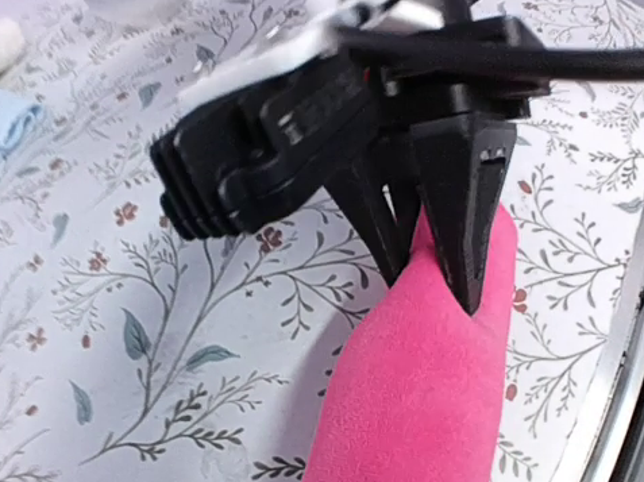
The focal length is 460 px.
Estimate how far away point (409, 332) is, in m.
0.15
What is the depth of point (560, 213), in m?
0.24
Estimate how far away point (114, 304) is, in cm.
23.5
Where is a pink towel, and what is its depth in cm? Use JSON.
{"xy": [403, 451], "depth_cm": 13.3}
